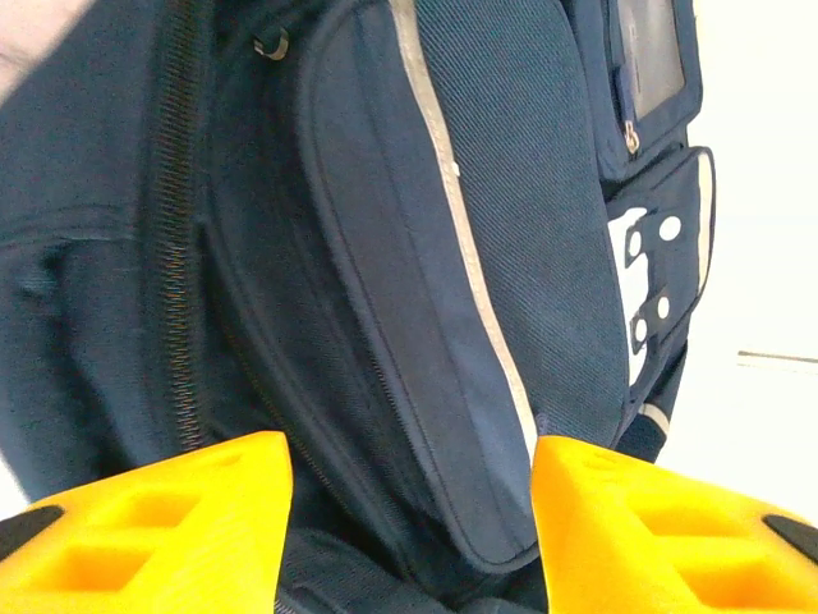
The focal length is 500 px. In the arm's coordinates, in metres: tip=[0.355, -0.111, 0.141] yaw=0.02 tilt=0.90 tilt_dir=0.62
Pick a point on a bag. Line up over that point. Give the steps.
Bag: pixel (316, 220)
Going straight down, the gripper lands at: (226, 391)
Offset right in the picture ≈ 0.021 m
Offset up in the picture ≈ 0.052 m
Picture right, in the arm's axes = (cos(yaw), sin(yaw)) = (cos(0.02), sin(0.02)) = (1.000, 0.020)
Picture up, in the arm's axes = (-sin(yaw), cos(yaw)) = (-0.020, 1.000)
Move = offset right × picture right + offset up × picture up = 0.021 × (1.000, 0.020) + 0.052 × (-0.020, 1.000) = (0.020, 0.052) m
Target = tip + move = (0.355, -0.111) + (0.020, 0.052) = (0.375, -0.059) m
Distance to move = √(0.020² + 0.052²) = 0.056 m
Lined up before moving (within 0.02 m)? 0.056 ≥ 0.02, so no
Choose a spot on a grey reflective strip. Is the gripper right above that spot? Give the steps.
Grey reflective strip: pixel (524, 408)
Going straight down, the gripper lands at: (226, 391)
Offset right in the picture ≈ 0.115 m
Offset up in the picture ≈ -0.020 m
Picture right, in the arm's axes = (cos(yaw), sin(yaw)) = (cos(0.02), sin(0.02)) = (1.000, 0.020)
Picture up, in the arm's axes = (-sin(yaw), cos(yaw)) = (-0.020, 1.000)
Move = offset right × picture right + offset up × picture up = 0.115 × (1.000, 0.020) + (-0.020) × (-0.020, 1.000) = (0.115, -0.018) m
Target = tip + move = (0.355, -0.111) + (0.115, -0.018) = (0.470, -0.129) m
Distance to move = √(0.115² + (-0.018)²) = 0.116 m
Lined up (within 0.02 m)? 0.116 ≥ 0.02, so no
